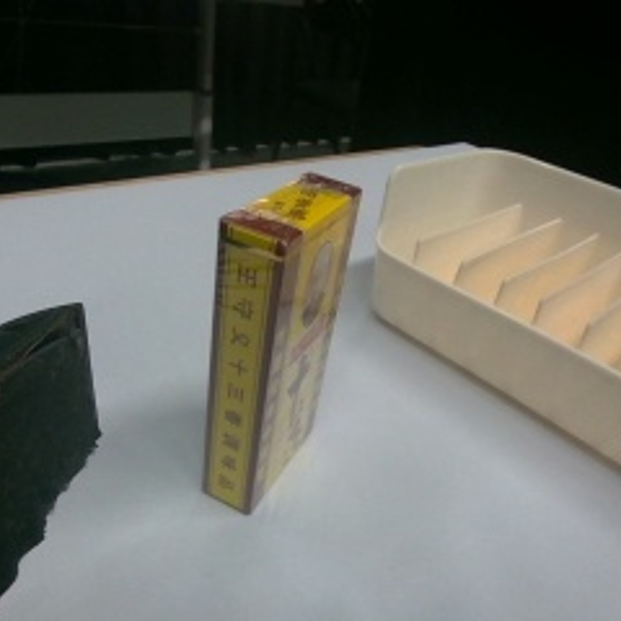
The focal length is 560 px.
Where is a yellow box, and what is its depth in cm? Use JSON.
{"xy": [280, 337], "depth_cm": 18.3}
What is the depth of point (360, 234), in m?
0.475
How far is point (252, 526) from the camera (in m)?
0.217
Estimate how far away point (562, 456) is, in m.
0.276
